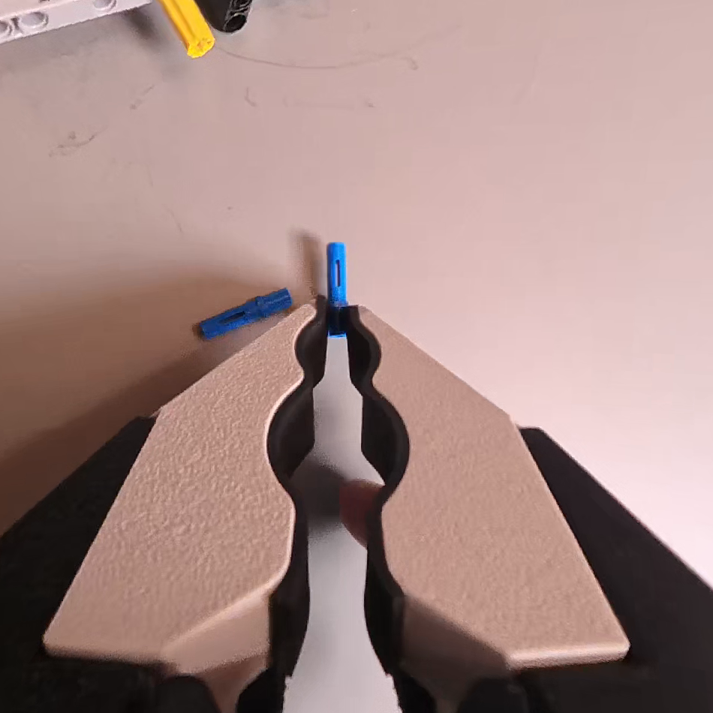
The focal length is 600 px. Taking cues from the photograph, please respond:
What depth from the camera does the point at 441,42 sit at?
0.175 m

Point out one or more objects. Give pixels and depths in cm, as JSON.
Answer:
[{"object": "blue pin", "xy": [336, 279], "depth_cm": 15.4}]

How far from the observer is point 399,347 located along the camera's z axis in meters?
0.115

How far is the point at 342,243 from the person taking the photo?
0.517 feet

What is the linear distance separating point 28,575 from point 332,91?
142 millimetres

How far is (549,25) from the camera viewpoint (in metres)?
0.182

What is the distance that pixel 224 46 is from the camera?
163mm

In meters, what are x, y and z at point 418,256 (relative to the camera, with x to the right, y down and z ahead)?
(0.017, -0.027, 0.167)

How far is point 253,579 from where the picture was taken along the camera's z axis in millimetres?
70

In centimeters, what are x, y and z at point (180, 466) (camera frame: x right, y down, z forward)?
(-2.5, 1.6, 8.6)

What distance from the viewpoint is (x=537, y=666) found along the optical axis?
63 mm

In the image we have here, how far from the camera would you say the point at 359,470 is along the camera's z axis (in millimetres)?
157
